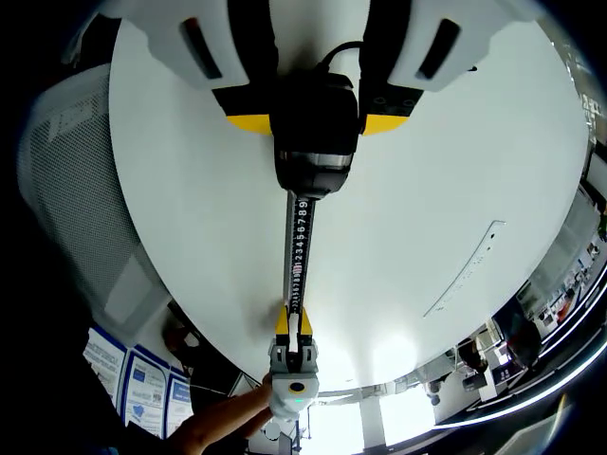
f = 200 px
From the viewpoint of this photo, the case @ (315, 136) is 9 centimeters away.
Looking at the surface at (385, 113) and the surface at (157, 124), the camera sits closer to the surface at (385, 113).
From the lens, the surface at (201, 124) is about 15 centimeters away.
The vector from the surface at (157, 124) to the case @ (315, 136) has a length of 18 centimeters.
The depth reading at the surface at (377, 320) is 39 centimeters.
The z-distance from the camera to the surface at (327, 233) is 23 centimeters.
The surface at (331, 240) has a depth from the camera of 24 centimeters.
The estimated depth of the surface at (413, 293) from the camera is 33 centimeters.
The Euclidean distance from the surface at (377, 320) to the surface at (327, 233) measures 28 centimeters.
